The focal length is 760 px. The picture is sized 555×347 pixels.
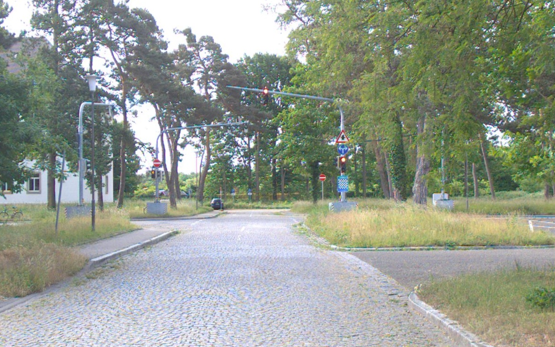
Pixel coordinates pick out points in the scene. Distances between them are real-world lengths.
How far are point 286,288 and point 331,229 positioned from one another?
1584 cm

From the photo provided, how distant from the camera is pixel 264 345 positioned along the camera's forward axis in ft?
25.5

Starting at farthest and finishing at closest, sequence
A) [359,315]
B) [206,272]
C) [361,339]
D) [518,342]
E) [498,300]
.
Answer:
[206,272], [359,315], [498,300], [361,339], [518,342]

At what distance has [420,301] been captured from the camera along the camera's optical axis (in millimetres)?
11070

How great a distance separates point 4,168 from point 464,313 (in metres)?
9.62

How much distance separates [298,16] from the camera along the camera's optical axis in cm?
1285

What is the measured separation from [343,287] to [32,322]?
5.36 metres

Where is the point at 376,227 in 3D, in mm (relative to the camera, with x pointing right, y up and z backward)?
(3504, -1814, -26953)

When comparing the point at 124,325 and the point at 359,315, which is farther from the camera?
the point at 359,315

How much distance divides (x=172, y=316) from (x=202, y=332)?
126cm

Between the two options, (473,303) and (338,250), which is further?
(338,250)

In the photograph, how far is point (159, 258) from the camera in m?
19.5

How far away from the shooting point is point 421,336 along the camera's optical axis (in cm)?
868

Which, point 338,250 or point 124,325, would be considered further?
point 338,250

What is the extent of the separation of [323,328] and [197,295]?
3355 mm

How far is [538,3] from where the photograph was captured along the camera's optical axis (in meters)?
9.78

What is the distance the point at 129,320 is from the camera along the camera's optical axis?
9606mm

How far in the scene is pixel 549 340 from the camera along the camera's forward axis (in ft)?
24.1

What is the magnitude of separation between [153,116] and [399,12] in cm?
5022

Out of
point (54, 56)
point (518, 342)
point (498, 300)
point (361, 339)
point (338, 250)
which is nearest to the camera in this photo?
point (518, 342)

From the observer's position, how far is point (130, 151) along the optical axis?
6093cm

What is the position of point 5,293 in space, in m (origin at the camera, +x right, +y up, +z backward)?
(-4.56, -1.92, -12.74)

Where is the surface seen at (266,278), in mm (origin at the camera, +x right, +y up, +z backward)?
(-208, -1879, -14275)
